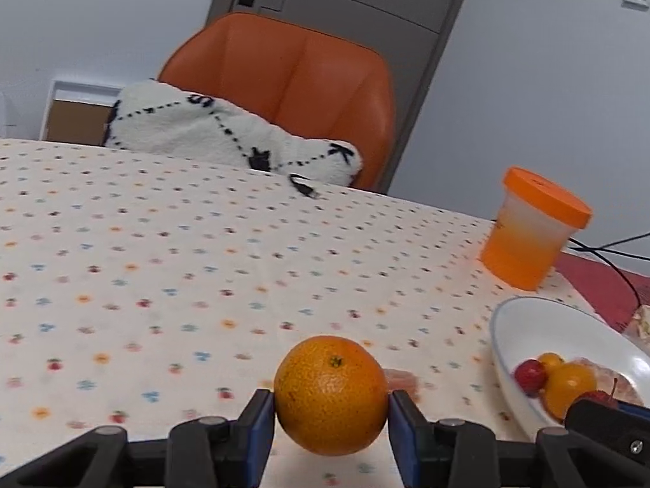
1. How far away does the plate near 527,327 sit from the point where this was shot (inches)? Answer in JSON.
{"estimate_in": 13.7}
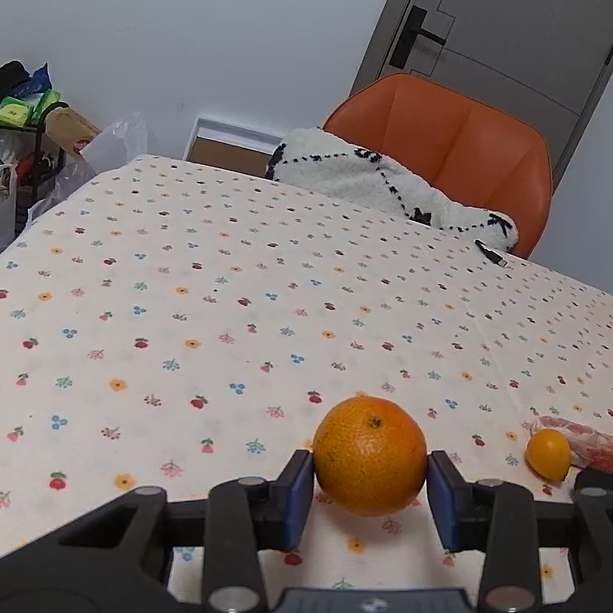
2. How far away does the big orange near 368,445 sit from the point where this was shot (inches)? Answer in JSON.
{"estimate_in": 5.7}
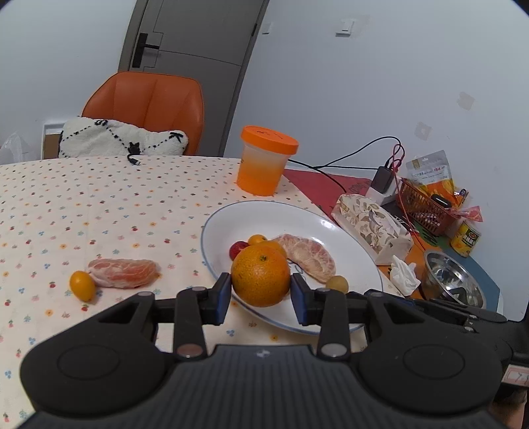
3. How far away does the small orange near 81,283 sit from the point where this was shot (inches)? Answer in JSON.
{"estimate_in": 6.3}
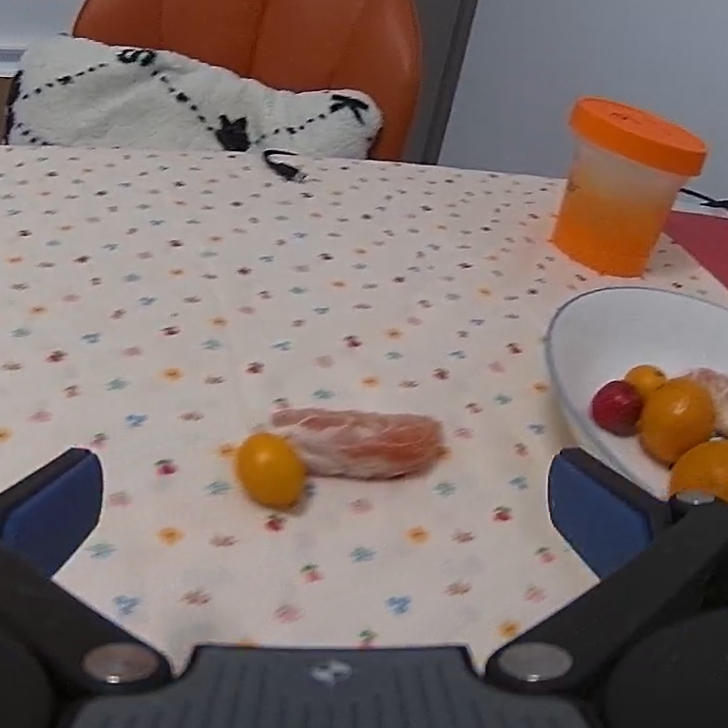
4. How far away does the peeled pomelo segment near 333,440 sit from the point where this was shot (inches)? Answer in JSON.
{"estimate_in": 10.1}
